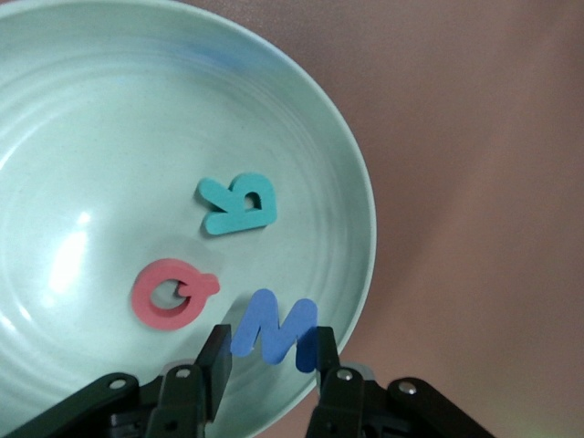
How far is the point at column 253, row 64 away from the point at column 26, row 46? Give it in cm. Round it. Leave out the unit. 8
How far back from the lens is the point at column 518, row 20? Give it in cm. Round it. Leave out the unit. 21
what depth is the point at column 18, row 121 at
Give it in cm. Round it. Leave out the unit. 13
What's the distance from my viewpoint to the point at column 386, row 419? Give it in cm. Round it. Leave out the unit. 10
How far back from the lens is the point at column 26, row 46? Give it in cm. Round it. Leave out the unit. 12
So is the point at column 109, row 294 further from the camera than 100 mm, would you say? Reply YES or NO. YES
